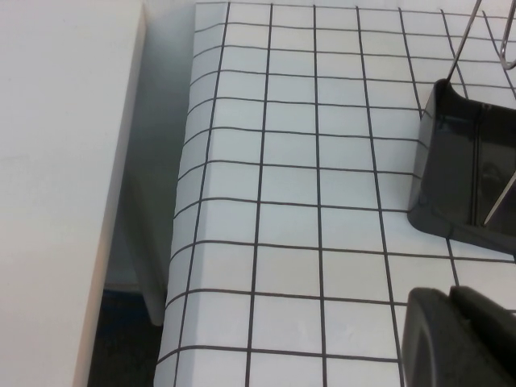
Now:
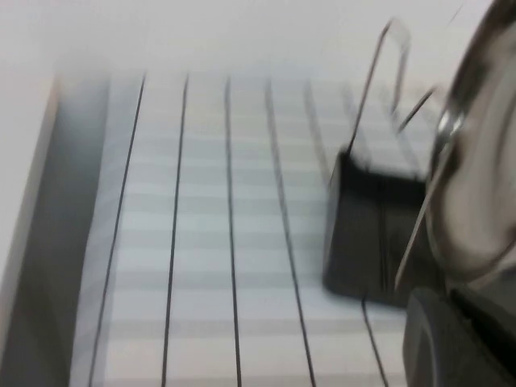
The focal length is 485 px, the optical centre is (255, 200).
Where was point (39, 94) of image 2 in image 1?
[132, 21]
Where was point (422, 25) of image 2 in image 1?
out of view
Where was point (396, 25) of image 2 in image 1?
out of view
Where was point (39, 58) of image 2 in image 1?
out of view
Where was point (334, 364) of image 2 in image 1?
hidden
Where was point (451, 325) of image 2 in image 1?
on the gripper
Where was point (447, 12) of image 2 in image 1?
out of view
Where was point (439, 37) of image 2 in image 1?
out of view
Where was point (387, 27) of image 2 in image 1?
out of view
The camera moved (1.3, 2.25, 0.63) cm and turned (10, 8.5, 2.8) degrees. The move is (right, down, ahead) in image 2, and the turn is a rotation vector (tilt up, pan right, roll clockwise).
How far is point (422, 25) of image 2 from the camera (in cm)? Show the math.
In image 1: out of view, so can't triangulate
Depth by eye ≈ 61.8 cm
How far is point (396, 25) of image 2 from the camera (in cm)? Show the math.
In image 1: out of view, so can't triangulate
Depth by eye ≈ 62.2 cm
